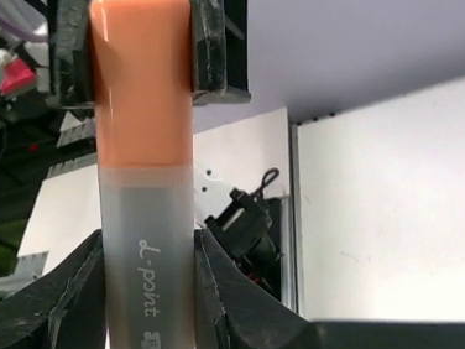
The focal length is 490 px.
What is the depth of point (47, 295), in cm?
9.0
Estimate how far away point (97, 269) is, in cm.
11.7
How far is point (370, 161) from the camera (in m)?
0.72
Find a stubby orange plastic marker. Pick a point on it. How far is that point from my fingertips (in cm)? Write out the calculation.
Where the fingertips would meet: at (152, 237), depth ~ 14.9 cm
Stubby orange plastic marker: at (140, 22), depth ~ 11.5 cm
Forward = object depth - fingertip depth = 11.5 - 14.9 = -3.4 cm
Right of the fingertips ~ -0.2 cm
Down from the fingertips ~ -5.5 cm
Total distance = sqrt(forward**2 + right**2 + down**2) = sqrt((-3.4)**2 + (-0.2)**2 + (-5.5)**2) = 6.5 cm
